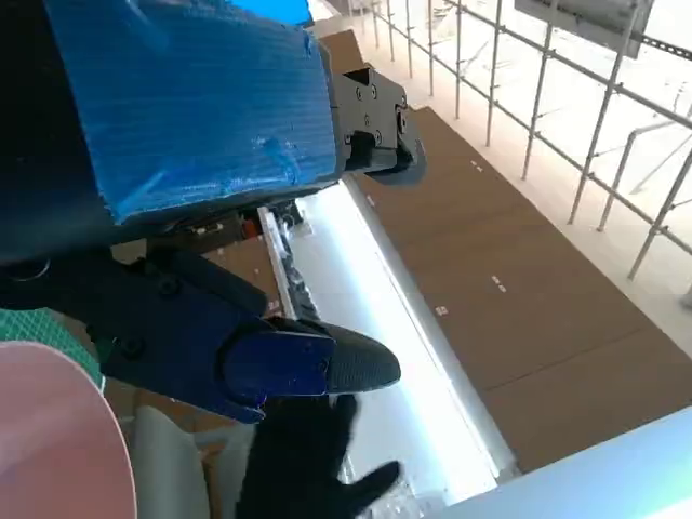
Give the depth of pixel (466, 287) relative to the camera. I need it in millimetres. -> 2144 millimetres.
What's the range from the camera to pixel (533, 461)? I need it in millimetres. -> 1605 millimetres.
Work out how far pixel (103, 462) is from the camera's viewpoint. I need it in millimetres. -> 301 millimetres.
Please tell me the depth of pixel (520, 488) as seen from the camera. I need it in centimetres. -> 90 centimetres.
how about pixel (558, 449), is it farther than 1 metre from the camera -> Yes.
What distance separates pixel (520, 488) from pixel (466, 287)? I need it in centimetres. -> 132 centimetres.
